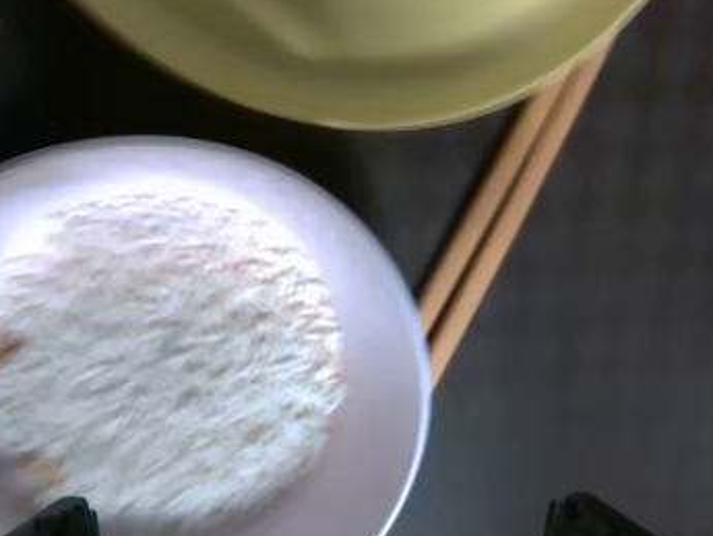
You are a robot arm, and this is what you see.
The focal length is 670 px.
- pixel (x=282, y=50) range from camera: 17.1 cm
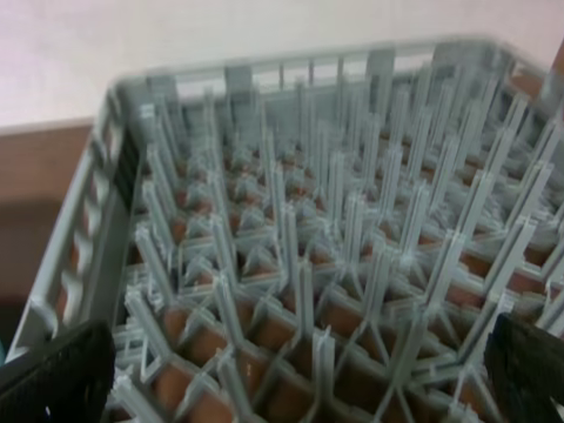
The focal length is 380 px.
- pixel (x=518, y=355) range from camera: 8.1 cm
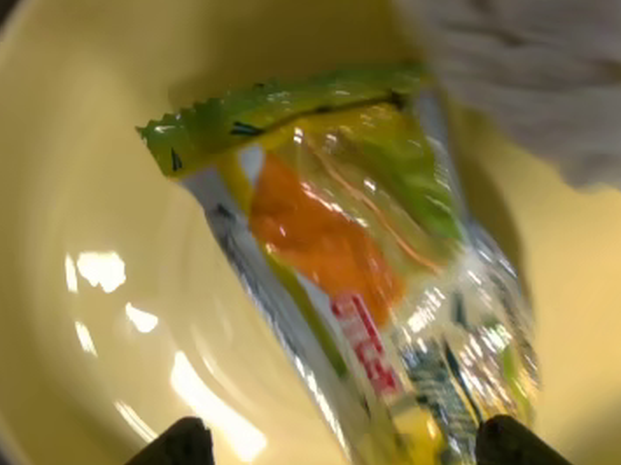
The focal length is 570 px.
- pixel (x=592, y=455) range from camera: 15.9 cm
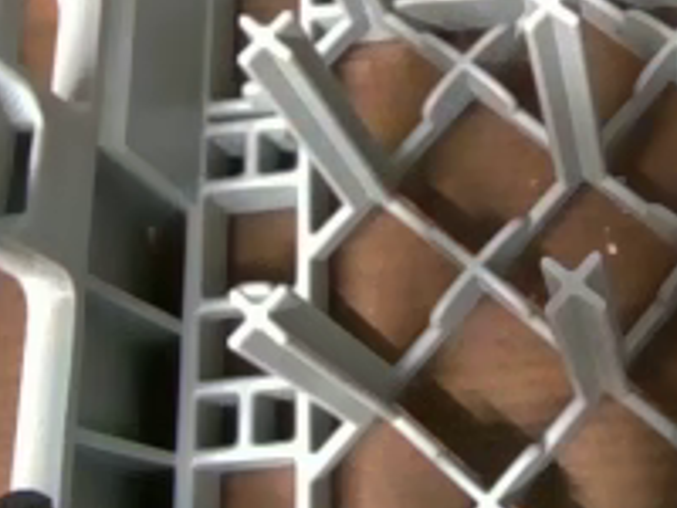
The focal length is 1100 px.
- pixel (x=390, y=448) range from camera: 26.9 cm
